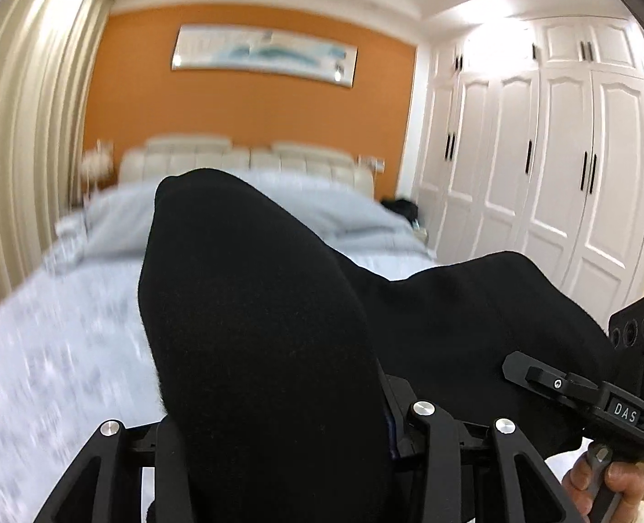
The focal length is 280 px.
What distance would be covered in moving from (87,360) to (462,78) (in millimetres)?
2675

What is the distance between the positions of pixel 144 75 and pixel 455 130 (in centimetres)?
245.5

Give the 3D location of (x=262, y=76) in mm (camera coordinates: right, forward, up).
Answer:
(-428, 1778, 1417)

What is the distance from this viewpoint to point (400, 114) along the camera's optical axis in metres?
2.196

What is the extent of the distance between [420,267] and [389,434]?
4.009 feet

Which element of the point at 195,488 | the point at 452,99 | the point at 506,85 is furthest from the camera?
the point at 452,99

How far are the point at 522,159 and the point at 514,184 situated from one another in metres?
0.173

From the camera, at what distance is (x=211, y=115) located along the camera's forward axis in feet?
5.796

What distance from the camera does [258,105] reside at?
1.846m

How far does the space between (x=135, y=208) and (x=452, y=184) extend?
2.071 metres

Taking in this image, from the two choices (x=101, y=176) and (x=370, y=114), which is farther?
(x=370, y=114)

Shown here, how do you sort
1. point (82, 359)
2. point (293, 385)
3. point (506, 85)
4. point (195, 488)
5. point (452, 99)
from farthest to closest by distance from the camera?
point (452, 99), point (506, 85), point (82, 359), point (293, 385), point (195, 488)

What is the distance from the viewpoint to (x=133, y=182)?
1.498 metres

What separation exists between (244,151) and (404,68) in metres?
1.641

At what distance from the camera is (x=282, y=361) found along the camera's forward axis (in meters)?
0.074

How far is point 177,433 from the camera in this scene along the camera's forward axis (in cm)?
6.0

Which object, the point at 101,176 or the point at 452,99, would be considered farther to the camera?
the point at 452,99

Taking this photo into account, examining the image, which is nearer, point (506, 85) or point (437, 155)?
point (506, 85)

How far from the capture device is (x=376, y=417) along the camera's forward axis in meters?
0.070

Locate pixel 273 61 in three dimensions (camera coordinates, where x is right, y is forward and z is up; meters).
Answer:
(-0.348, 1.757, 1.550)

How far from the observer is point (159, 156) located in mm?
1565

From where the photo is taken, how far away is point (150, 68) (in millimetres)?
1494

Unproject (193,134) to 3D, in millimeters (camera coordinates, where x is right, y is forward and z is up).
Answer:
(-919, 1769, 949)
